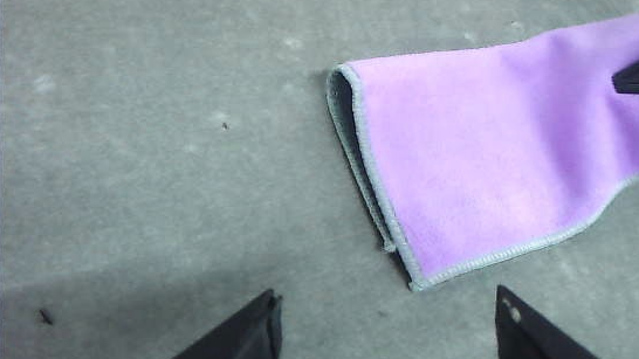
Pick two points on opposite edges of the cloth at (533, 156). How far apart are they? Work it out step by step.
Actual size ~ 13.2 cm
Edge pixels: (495, 46), (563, 239)
Size in pixels = sqrt((563 - 495)**2 + (239 - 46)**2) = 205 px
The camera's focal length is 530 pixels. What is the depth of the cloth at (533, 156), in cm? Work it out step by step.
Distance from the camera = focal length * actual size / size in pixels = 530 * 13.2 / 205 = 34.1 cm
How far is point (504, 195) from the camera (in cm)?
31.0
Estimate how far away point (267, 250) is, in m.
0.25
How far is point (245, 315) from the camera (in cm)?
11.1
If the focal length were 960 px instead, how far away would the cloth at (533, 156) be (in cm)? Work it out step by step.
Distance from the camera = focal length * actual size / size in pixels = 960 * 13.2 / 205 = 61.8 cm
